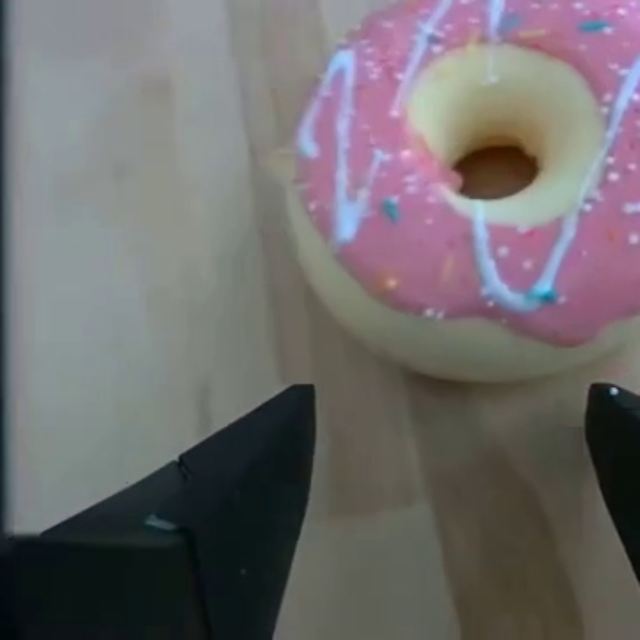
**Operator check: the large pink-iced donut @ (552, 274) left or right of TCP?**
Right

